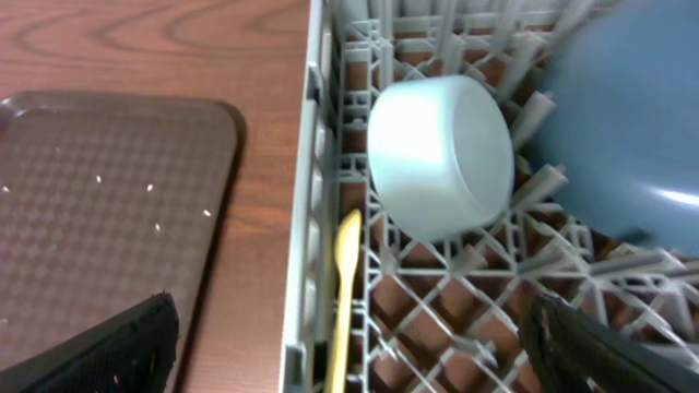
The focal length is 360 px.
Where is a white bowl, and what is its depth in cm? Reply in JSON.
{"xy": [440, 143], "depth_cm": 19.9}
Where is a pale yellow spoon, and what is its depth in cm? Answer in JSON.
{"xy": [351, 225], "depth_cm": 28.1}
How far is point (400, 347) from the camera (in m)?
0.275
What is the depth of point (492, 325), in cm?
27.4
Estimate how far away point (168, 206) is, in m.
0.337
